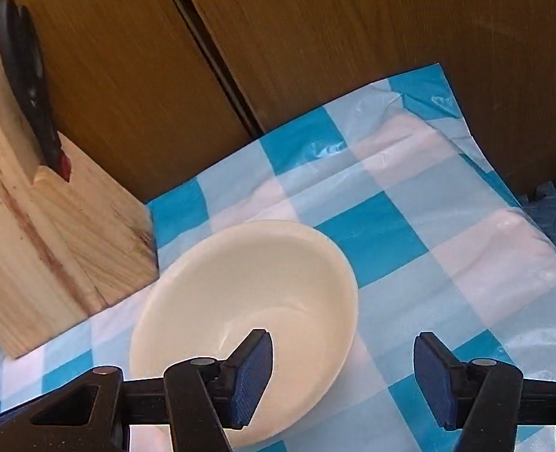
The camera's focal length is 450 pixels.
the surface at (28,285) depth from viewpoint = 27.0 cm.
shallower of the surface at (292,358) and the surface at (3,398) = The surface at (292,358).
real distance the surface at (541,53) to the surface at (3,398) = 56.6 cm.
the surface at (264,413) depth value = 20.5 cm.
